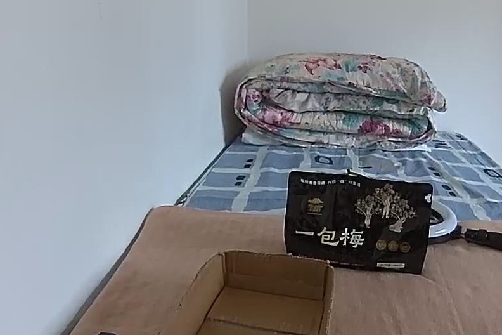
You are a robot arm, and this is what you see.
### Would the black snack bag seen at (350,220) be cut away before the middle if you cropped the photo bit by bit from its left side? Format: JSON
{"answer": "no"}

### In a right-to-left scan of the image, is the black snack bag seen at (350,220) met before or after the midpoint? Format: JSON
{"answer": "before"}

